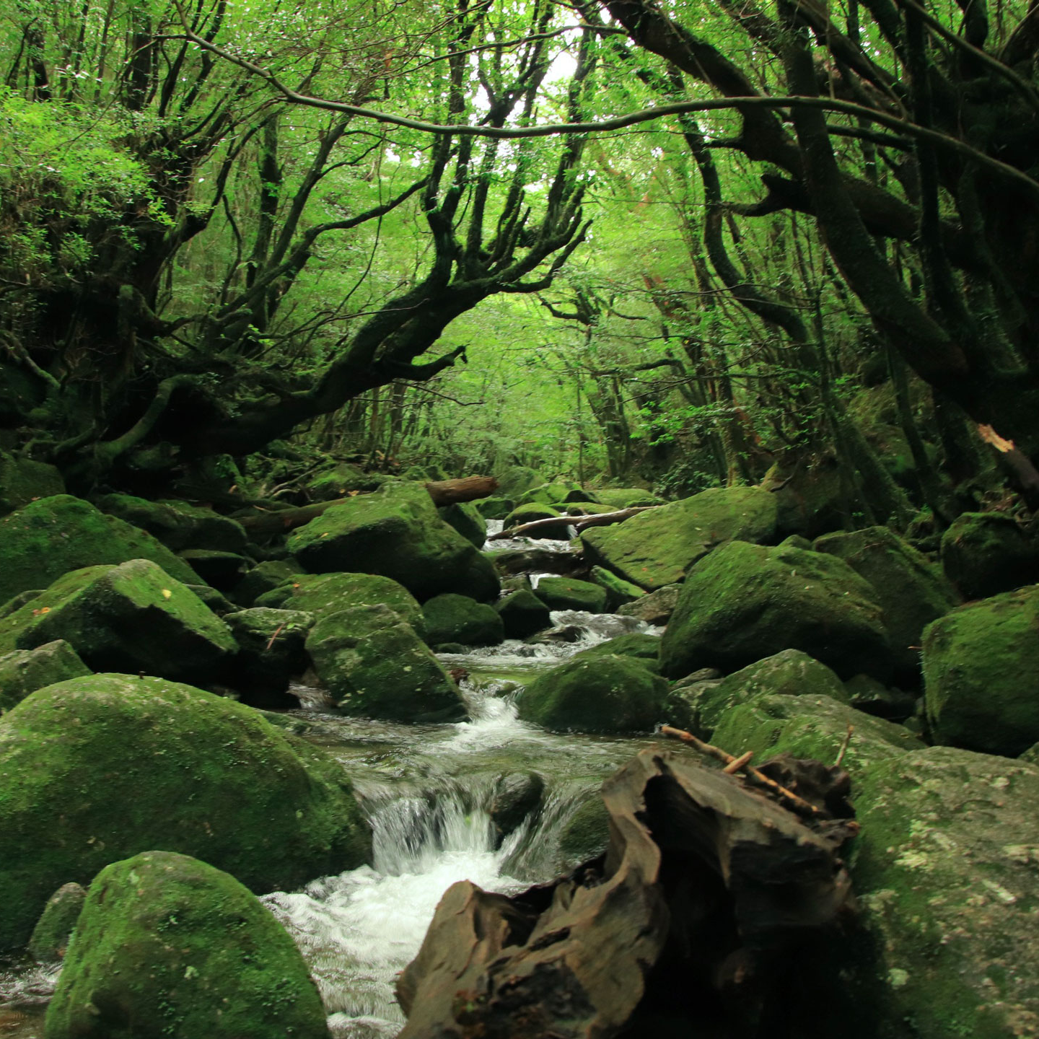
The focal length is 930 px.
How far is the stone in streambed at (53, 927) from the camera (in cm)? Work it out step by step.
Opposite edges: (71, 882), (41, 961)
Real span ≈ 34.2 cm
Span in pixels = √((71 − 41)² + (961 − 882)²) = 85 px
Distance from the camera = focal length × real span ÷ span in pixels = 930 × 34.2 ÷ 85 = 374.2 cm
